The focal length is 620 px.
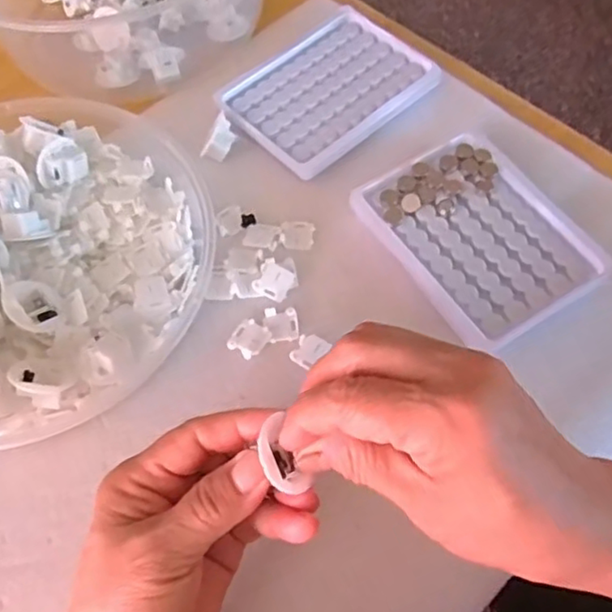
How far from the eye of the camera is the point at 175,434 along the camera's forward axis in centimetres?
26.1

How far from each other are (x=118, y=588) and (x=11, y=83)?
1.286 ft

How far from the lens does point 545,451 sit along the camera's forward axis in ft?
0.689

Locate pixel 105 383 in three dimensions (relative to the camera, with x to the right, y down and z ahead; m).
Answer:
(-0.105, 0.041, 0.323)

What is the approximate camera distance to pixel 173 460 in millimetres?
257

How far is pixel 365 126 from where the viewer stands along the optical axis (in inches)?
16.58

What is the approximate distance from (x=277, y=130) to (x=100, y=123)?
0.115 metres

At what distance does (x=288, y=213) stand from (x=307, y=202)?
0.57 inches

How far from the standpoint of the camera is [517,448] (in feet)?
0.667

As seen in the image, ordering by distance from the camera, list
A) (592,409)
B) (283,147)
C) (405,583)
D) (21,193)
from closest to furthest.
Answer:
1. (405,583)
2. (592,409)
3. (21,193)
4. (283,147)

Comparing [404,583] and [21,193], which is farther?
[21,193]

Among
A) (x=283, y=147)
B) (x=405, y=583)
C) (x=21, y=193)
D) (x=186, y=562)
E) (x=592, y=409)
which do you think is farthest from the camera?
(x=283, y=147)

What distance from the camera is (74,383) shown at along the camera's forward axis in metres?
0.318

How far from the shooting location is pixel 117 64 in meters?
0.460

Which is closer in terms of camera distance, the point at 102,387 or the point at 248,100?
the point at 102,387

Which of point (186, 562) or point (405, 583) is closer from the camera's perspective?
point (186, 562)

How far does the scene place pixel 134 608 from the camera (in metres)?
0.228

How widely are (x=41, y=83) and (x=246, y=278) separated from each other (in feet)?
0.777

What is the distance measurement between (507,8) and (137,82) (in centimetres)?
139.8

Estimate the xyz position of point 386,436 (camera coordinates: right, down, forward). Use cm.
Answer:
(2.7, 4.4, 21.0)

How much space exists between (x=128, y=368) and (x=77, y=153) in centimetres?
14.5

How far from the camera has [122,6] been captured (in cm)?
47.7

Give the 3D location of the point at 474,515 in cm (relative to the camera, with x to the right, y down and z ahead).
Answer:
(5.7, 7.1, 20.9)
